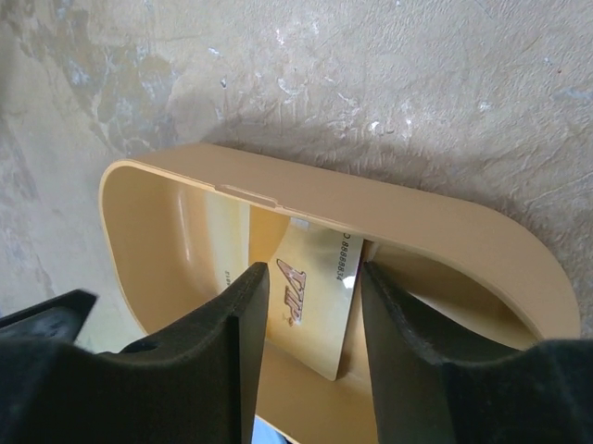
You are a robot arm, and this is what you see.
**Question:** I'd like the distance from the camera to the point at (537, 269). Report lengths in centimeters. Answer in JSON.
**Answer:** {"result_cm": 9.6}

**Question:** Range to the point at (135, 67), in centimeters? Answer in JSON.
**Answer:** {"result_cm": 20.5}

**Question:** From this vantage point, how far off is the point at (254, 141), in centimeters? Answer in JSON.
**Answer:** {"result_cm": 17.2}

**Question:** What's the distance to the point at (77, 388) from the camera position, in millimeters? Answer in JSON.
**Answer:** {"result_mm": 37}

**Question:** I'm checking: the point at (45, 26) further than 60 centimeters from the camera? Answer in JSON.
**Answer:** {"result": false}

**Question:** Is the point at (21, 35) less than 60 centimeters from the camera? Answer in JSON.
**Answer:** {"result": true}

